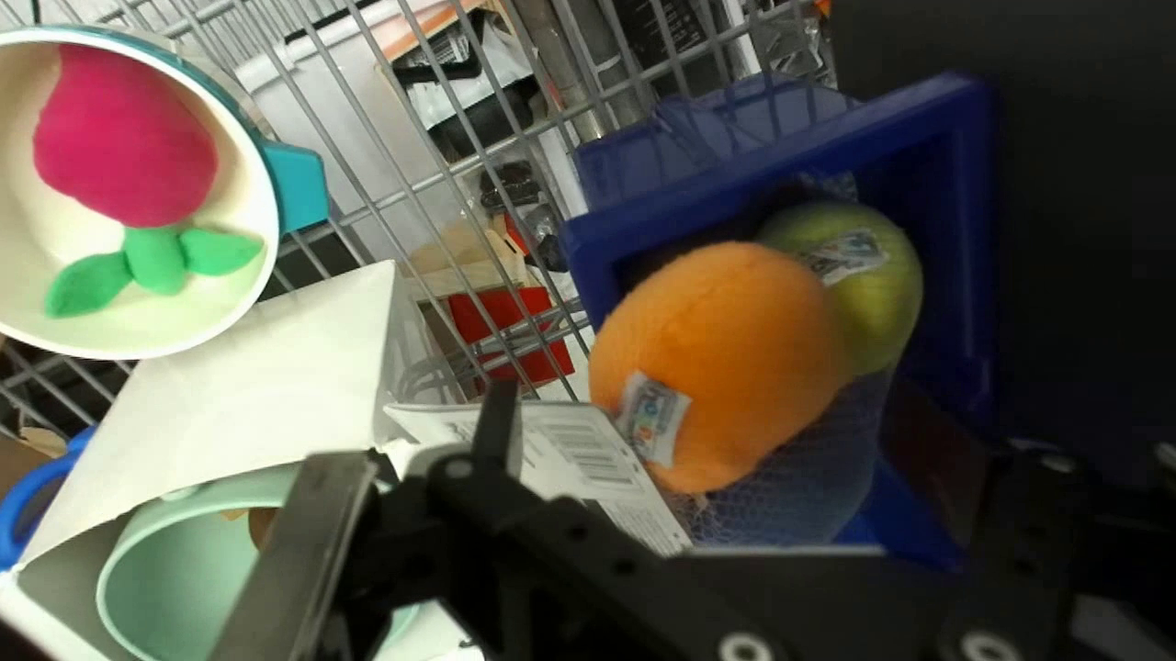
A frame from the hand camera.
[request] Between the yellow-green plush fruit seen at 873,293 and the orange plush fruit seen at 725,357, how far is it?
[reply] ~0.05 metres
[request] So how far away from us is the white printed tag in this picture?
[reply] ~0.17 metres
